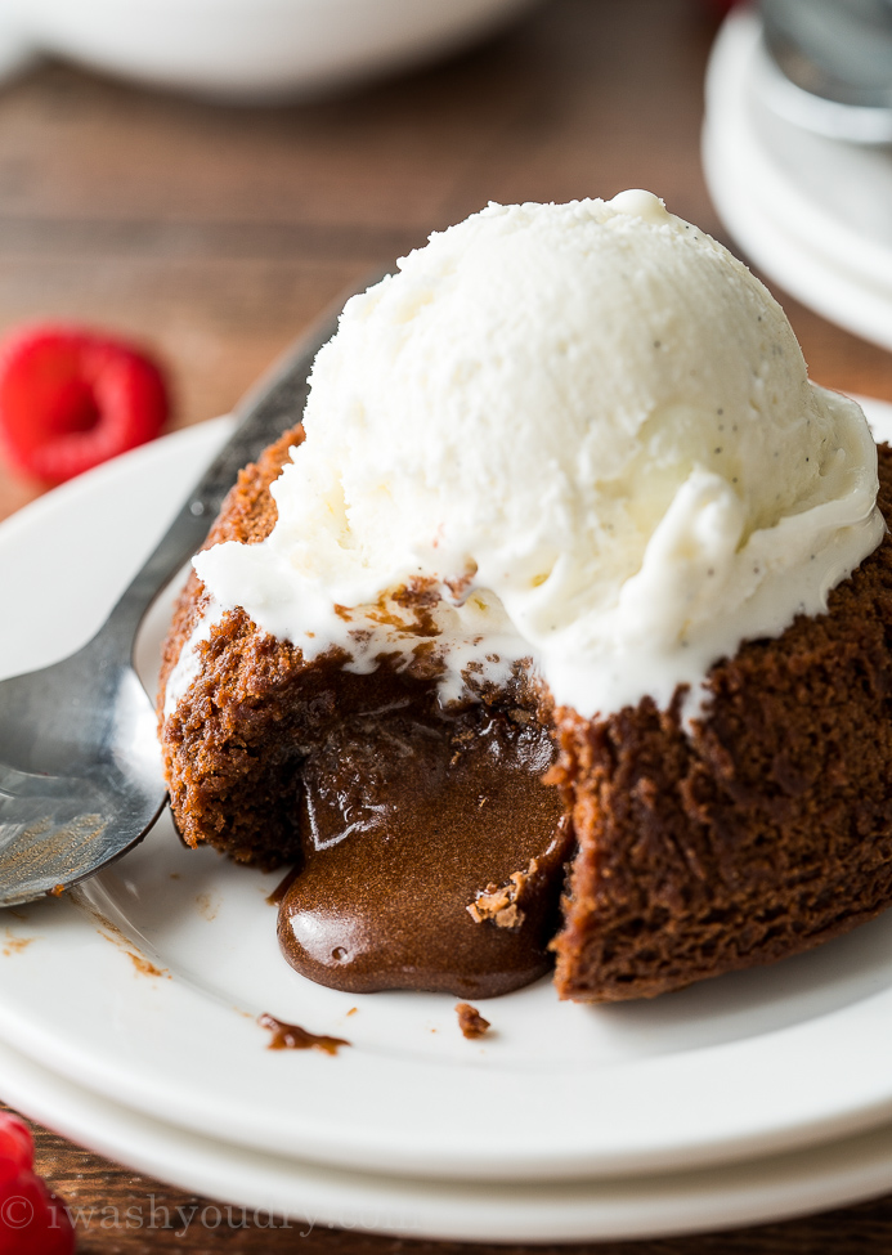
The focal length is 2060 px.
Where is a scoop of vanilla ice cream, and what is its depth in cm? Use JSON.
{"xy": [561, 460], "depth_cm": 17.7}
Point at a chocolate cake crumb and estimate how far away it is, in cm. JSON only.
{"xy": [297, 1036], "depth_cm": 17.4}
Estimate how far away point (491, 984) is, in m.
0.180
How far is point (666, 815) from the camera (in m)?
0.172
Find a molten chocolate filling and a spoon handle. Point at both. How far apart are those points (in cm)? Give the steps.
Molten chocolate filling: pixel (427, 851), depth ≈ 18.6 cm
Spoon handle: pixel (220, 479), depth ≈ 23.0 cm
Difference across the image ≈ 4.4 cm
Depth difference = 23.0 − 18.6 = 4.4 cm
Total distance = √(difference across the image² + depth difference²) = √(4.4² + 4.4²) = 6.2 cm
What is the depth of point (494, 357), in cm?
17.8
